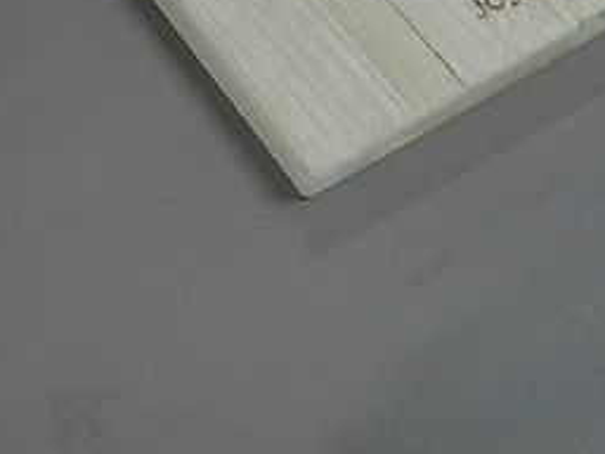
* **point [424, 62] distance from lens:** 38 centimeters
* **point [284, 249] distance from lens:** 37 centimeters
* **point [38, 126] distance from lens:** 38 centimeters
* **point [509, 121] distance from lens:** 40 centimeters
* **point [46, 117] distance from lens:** 38 centimeters
